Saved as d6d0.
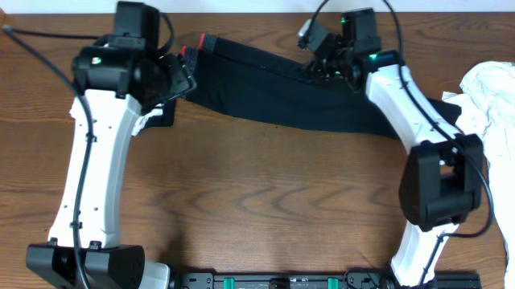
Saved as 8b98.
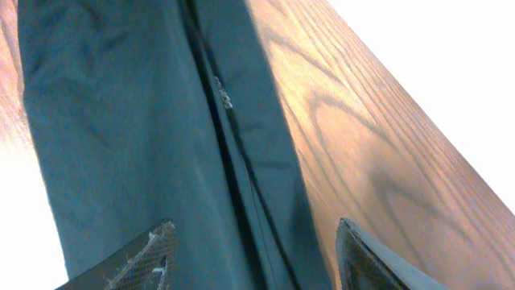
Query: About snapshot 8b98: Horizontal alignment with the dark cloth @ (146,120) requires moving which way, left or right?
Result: left
